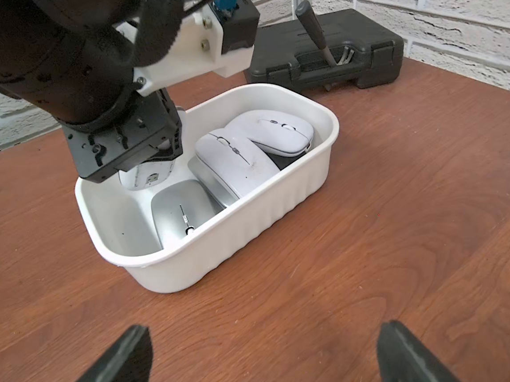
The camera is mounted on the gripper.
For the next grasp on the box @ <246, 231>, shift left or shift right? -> Left, I think.
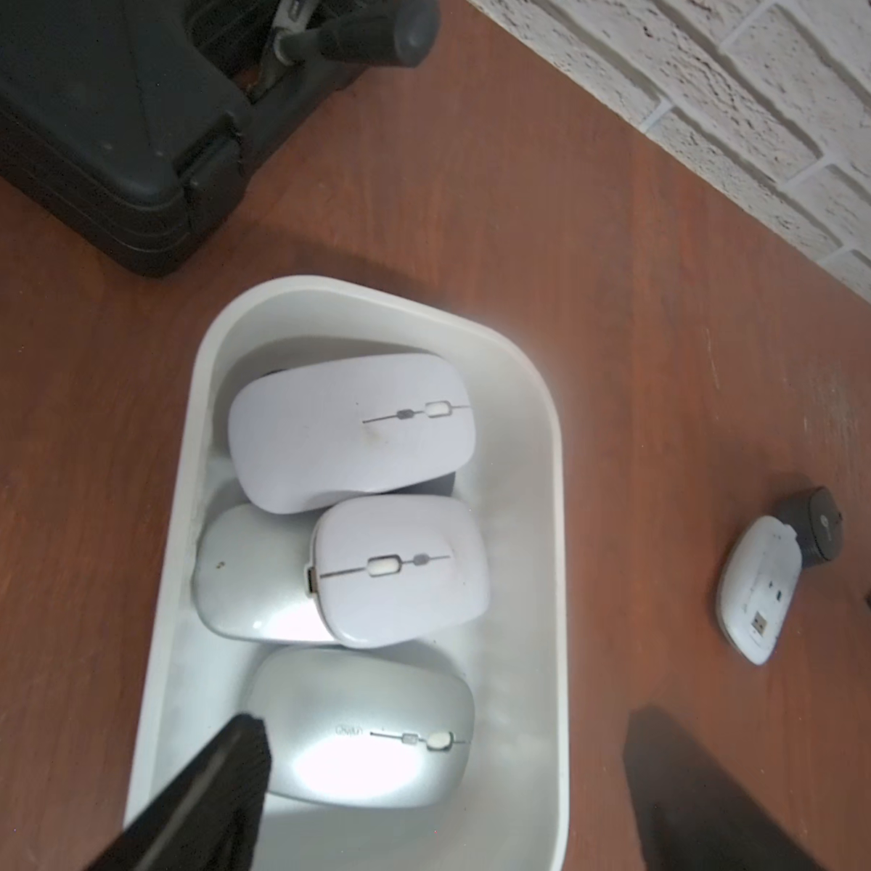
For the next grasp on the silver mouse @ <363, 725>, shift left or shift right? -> Left, I think.
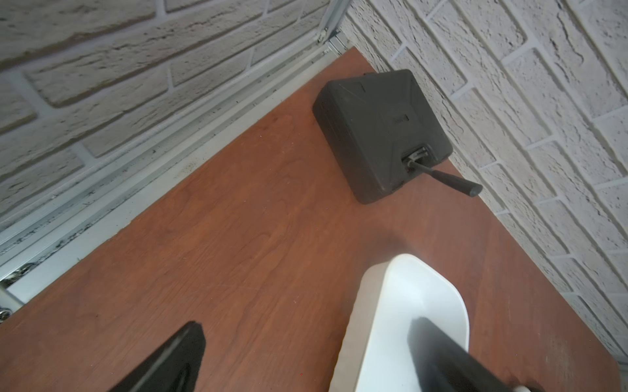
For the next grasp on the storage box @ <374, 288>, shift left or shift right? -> Right, I think.
